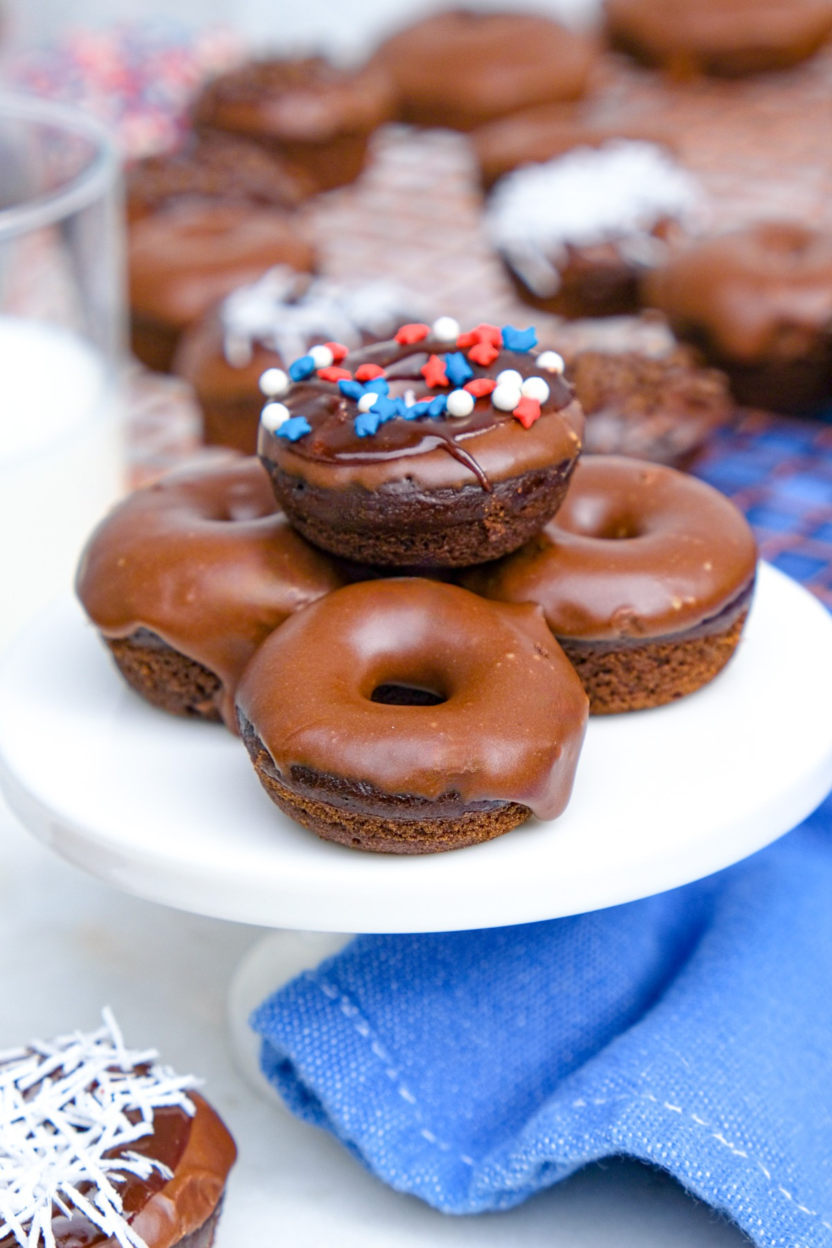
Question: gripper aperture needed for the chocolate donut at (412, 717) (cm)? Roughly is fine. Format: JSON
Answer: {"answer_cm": 7}

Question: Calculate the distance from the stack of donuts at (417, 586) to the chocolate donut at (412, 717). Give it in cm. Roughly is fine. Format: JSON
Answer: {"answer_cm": 4}

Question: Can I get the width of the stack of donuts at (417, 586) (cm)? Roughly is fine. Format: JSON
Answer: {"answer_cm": 15}

